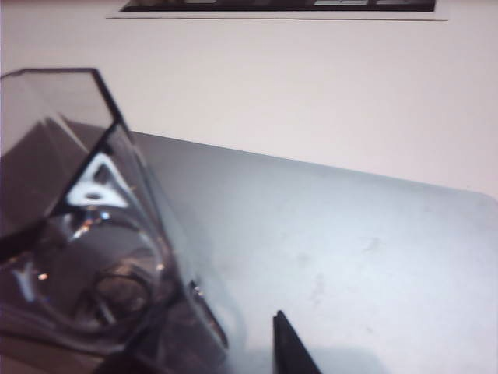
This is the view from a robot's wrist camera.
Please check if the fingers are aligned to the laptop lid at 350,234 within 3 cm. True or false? false
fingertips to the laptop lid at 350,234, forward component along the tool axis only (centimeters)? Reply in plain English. The fingertips would draw level with the laptop lid at 350,234 after a forward move of 7.5 cm.
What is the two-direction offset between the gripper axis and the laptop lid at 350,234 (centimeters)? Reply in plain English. The alignment correction needed for the laptop lid at 350,234 in gripper coordinates is 5.5 cm to the right and 3.0 cm down.
